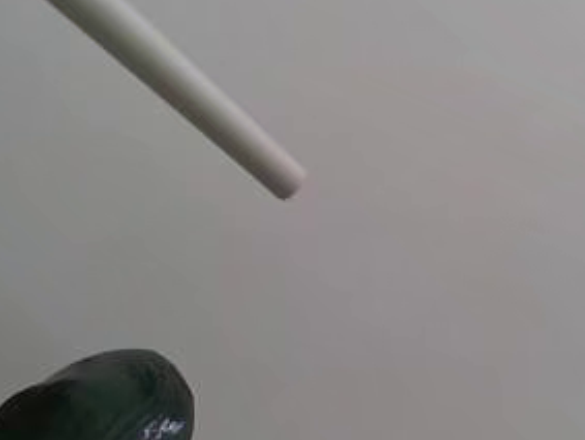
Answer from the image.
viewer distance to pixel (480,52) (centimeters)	52
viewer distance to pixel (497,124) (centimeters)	52
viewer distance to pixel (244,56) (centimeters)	50
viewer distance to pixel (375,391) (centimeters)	51
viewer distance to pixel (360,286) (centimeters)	51
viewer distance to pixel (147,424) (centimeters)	8
